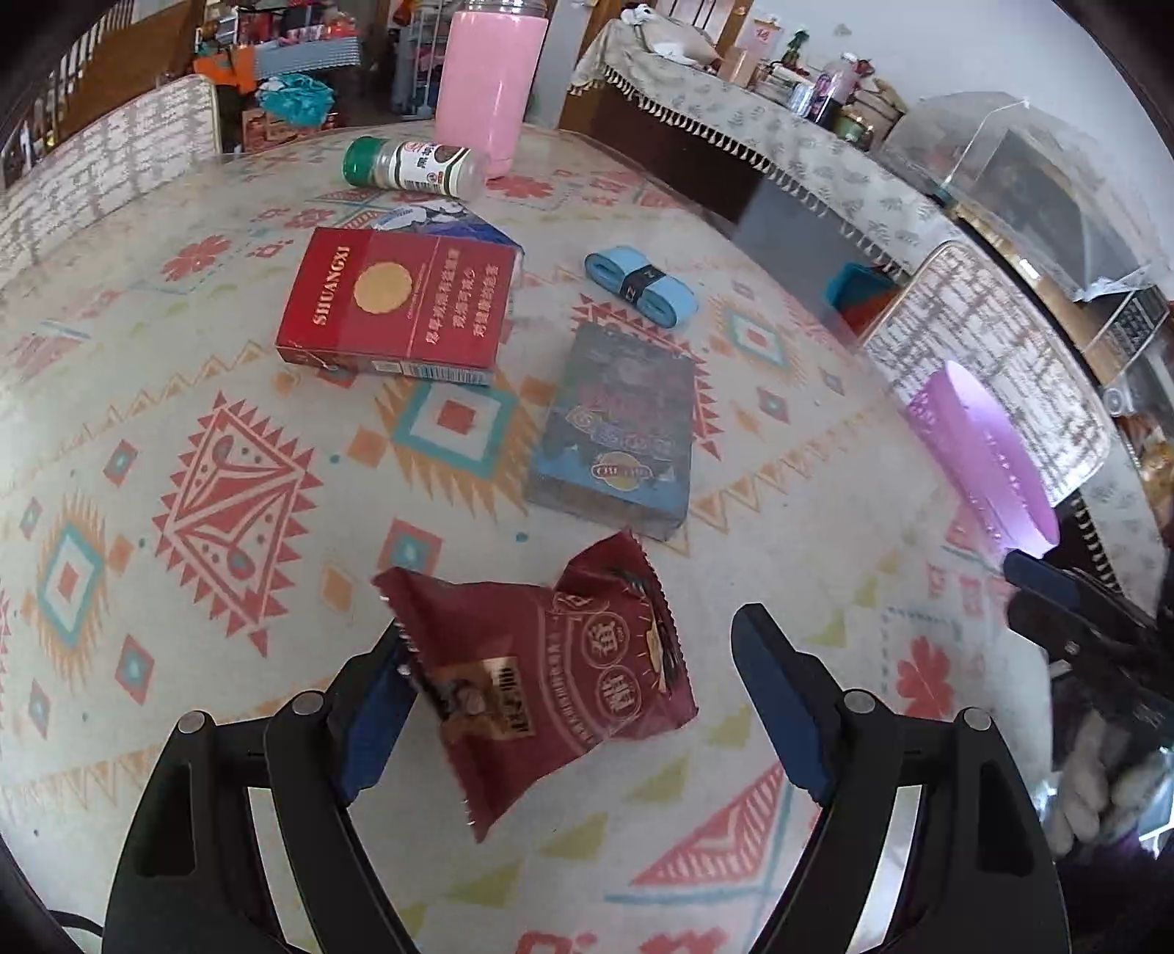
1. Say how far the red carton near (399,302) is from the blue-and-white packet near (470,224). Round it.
9 cm.
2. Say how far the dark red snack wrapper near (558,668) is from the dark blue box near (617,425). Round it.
9 cm.
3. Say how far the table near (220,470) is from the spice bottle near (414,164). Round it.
23 cm.
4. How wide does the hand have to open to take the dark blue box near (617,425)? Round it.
5 cm.
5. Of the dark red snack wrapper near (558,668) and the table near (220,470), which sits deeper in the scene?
The table.
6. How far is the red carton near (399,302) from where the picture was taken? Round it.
15 cm.
